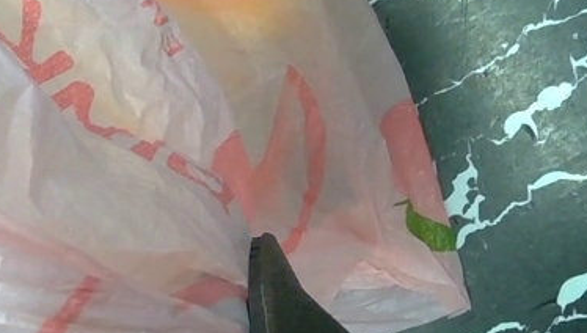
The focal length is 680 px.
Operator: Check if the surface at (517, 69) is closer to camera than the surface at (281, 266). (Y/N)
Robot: N
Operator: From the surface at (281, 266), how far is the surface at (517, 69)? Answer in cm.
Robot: The distance is about 17.2 cm.
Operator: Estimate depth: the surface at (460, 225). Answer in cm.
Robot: I'd estimate 27.6 cm.
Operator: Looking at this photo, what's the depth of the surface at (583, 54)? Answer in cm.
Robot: Roughly 25.5 cm.
